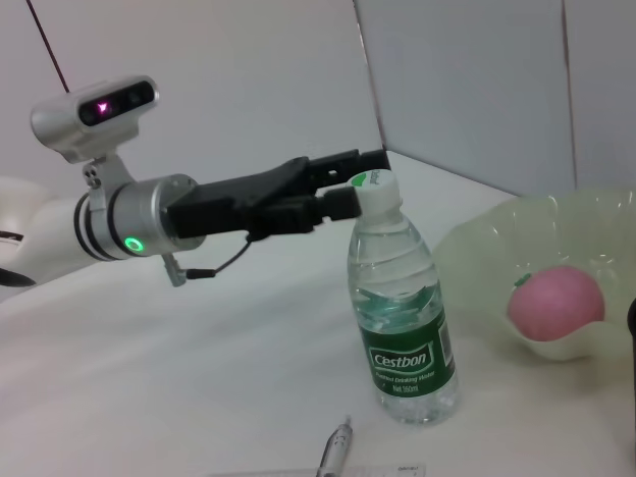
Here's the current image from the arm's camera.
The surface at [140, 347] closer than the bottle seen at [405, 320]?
no
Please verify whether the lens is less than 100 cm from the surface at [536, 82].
yes
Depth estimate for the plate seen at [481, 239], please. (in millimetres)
553 mm
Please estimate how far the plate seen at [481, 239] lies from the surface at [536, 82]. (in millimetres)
178 mm
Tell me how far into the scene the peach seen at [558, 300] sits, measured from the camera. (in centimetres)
43.0 cm
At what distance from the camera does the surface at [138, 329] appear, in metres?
0.659 m
